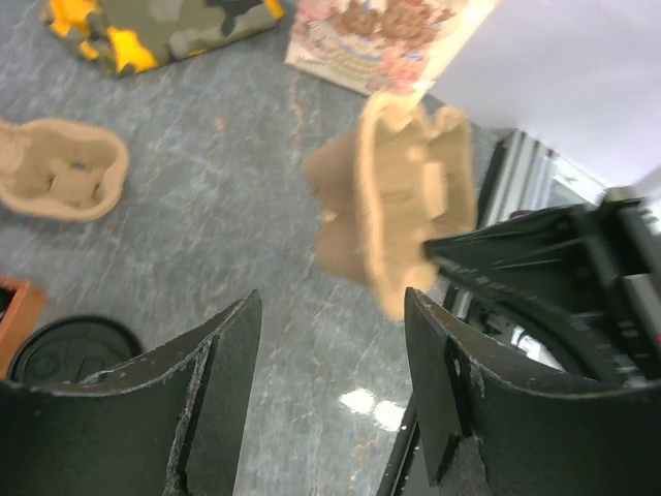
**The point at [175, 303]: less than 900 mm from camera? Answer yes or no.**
yes

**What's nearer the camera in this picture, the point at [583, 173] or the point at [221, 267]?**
Pretty sure it's the point at [221, 267].

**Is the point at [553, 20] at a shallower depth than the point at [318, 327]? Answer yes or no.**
no

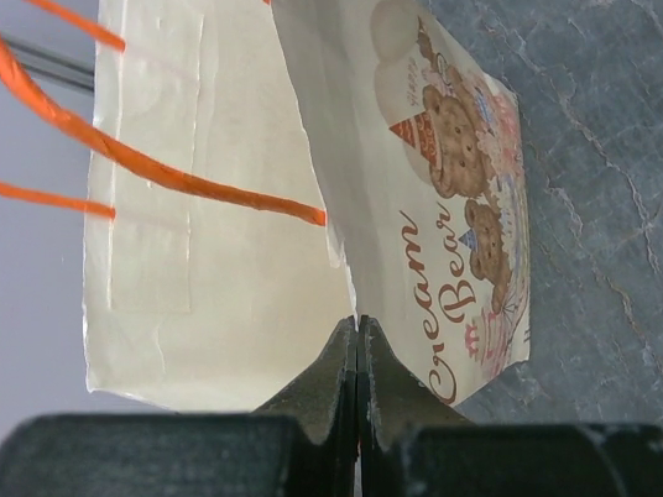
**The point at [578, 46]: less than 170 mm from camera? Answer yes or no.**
no

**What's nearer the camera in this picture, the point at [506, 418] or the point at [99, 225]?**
Pretty sure it's the point at [99, 225].

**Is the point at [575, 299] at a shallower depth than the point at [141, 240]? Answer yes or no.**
no

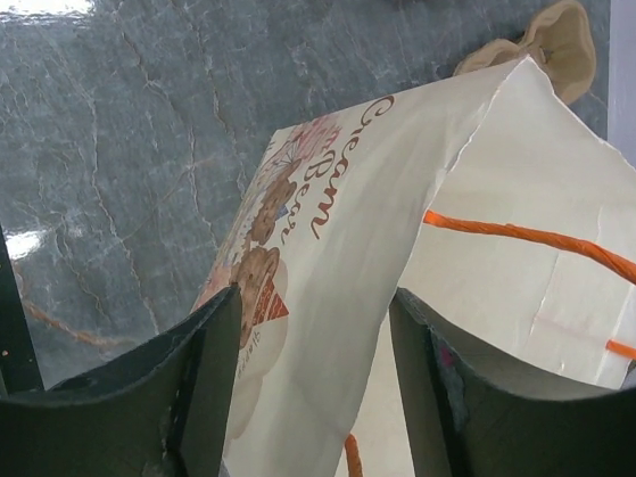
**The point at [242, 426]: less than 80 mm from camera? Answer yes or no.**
no

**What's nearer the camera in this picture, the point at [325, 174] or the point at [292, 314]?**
Pretty sure it's the point at [292, 314].

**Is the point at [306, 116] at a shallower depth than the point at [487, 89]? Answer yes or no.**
no

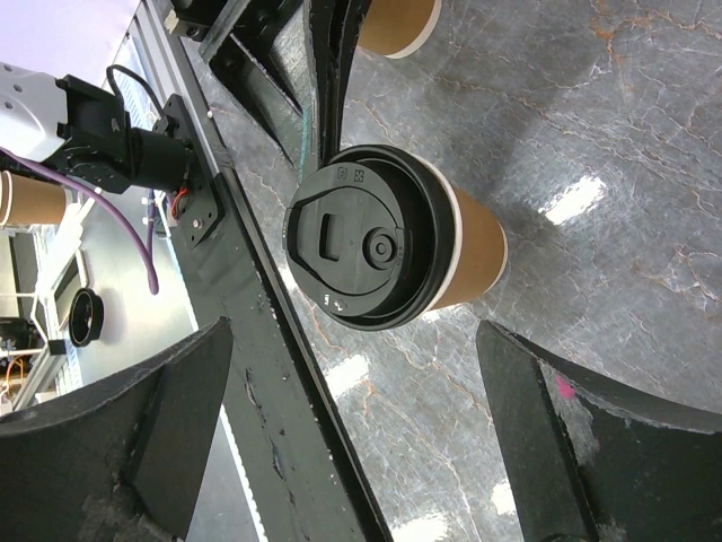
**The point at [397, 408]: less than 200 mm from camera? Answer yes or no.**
no

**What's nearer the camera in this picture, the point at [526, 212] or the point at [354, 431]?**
Pretty sure it's the point at [526, 212].

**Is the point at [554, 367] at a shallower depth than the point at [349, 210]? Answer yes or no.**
yes

